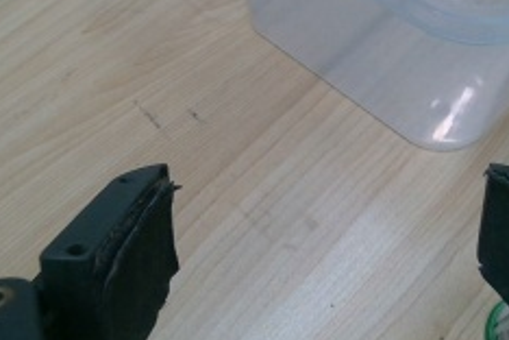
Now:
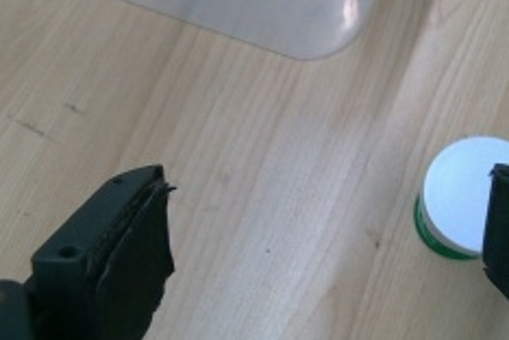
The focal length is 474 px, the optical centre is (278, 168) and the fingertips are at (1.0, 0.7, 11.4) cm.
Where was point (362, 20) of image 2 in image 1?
[482, 131]
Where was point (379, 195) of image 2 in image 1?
[456, 291]
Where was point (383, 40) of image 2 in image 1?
[498, 155]
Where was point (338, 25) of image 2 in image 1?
[460, 127]
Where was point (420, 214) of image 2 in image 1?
[493, 325]
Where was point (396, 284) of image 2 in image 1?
out of view
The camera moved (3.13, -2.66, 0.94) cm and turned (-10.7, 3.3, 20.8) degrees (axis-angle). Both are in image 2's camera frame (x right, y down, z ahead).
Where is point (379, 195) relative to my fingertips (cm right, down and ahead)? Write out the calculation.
Same point in image 1: (456, 291)
Lens distortion: small
Without the rotation = (456, 291) rotated by (10.7, -3.3, -20.8) degrees = (438, 137)
Parallax in x = 438 - 379 = 59 px
Pixels from centre = 438 - 278 = 160 px
Depth = (focal length * move right - pixels from centre * move ahead) / parallax = (474 * 3.13 - 160 * 0.94) / 59 = (1483.62 - 150.4) / 59 = 1333.22 / 59 = 22.6 cm
Right of the camera = (x - centre x) * depth / focal length = (379 - 278) * 22.6 / 474 = 4.8 cm
Down from the camera = (y - centre y) * depth / focal length = (195 - 168) * 22.6 / 474 = 1.3 cm
From the fingertips = (right, down, depth) - fingertips = (4.8, 1.3, 22.6) - (1.0, 0.7, 11.4) = (3.8, 0.6, 11.2) cm
Would closing now pinch that exact spot? no
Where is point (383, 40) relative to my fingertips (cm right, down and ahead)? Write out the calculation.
Same point in image 1: (498, 155)
Lens distortion: small
Without the rotation = (498, 155) rotated by (10.7, -3.3, -20.8) degrees = (439, -6)
Parallax in x = 439 - 383 = 56 px
Pixels from centre = 439 - 278 = 161 px
Depth = (focal length * move right - pixels from centre * move ahead) / parallax = (474 * 3.13 - 161 * 0.94) / 56 = (1483.62 - 151.34) / 56 = 1332.28 / 56 = 23.8 cm
Right of the camera = (x - centre x) * depth / focal length = (383 - 278) * 23.8 / 474 = 5.3 cm
Down from the camera = (y - centre y) * depth / focal length = (40 - 168) * 23.8 / 474 = -6.4 cm
From the fingertips = (right, down, depth) - fingertips = (5.3, -6.4, 23.8) - (1.0, 0.7, 11.4) = (4.3, -7.1, 12.4) cm
Would closing now pinch that exact spot? no
